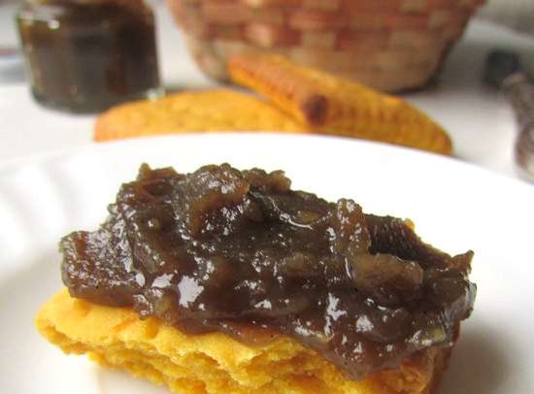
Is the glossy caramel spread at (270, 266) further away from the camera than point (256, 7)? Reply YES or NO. NO
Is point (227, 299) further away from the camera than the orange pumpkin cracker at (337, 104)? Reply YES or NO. NO
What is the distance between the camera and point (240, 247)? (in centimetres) That's 19 cm.
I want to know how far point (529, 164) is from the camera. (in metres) It's roughly 0.29 m from the lens.
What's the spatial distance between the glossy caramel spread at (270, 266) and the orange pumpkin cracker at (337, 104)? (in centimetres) Somewhere around 11 cm.
